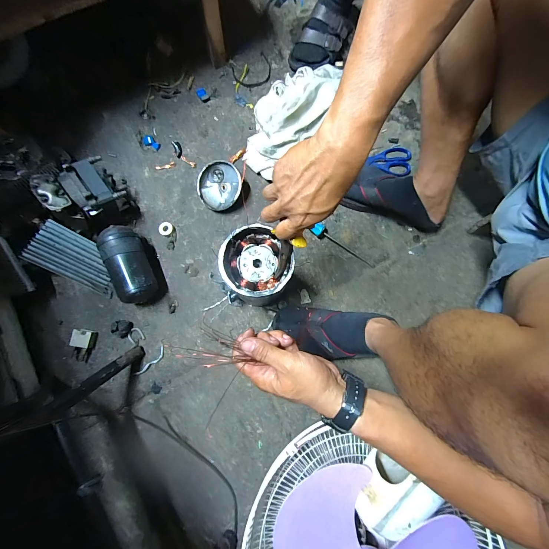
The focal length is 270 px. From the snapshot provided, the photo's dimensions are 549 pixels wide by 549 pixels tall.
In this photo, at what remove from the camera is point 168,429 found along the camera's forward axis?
1.868 feet

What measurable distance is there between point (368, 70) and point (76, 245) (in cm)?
60.6

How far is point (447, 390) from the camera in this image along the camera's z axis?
22.2cm

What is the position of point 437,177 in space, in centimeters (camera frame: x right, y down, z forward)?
(31.2, -18.5, 52.5)

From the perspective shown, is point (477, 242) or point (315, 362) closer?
point (315, 362)

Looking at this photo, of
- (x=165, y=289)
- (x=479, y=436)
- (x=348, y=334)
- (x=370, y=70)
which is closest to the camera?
(x=479, y=436)

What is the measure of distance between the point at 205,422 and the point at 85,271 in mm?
408

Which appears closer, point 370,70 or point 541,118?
point 370,70

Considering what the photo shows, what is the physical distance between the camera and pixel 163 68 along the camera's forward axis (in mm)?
746

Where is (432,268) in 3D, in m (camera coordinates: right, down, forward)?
(0.366, -0.015, 0.634)

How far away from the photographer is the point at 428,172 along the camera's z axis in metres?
0.524

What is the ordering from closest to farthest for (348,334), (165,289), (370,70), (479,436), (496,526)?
(479,436) → (370,70) → (496,526) → (348,334) → (165,289)

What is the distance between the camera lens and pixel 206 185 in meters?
0.649

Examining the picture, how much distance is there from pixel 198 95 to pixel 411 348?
73.6cm

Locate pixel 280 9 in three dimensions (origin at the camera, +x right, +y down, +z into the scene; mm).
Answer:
(15, -710, 734)

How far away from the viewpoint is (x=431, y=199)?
545mm

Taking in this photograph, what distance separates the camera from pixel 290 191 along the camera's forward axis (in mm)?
322

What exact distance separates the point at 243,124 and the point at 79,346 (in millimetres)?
632

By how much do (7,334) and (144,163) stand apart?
459mm

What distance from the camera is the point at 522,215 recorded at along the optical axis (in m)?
0.395

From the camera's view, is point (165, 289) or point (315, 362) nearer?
point (315, 362)

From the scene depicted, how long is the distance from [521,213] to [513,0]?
0.258 meters

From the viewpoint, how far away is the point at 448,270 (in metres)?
0.637
